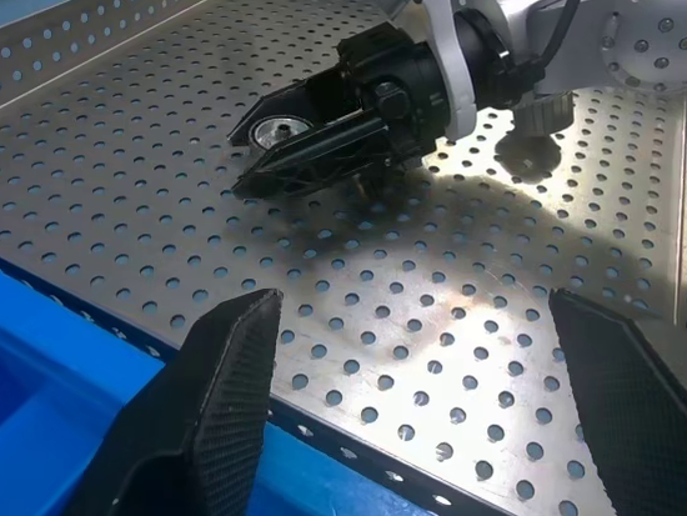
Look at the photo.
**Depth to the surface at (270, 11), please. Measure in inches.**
Looking through the camera, the surface at (270, 11) is about 17.1 in away.

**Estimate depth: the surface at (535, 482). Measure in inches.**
Along the camera's viewing axis, the surface at (535, 482) is 6.6 in out.

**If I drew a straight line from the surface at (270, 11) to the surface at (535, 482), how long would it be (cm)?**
The 3D distance between the surface at (270, 11) and the surface at (535, 482) comes to 41.9 cm.

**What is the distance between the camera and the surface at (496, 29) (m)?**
In camera coordinates, the surface at (496, 29) has a depth of 0.235 m.

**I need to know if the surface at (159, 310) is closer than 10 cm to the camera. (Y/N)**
N

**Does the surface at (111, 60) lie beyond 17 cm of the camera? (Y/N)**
Y

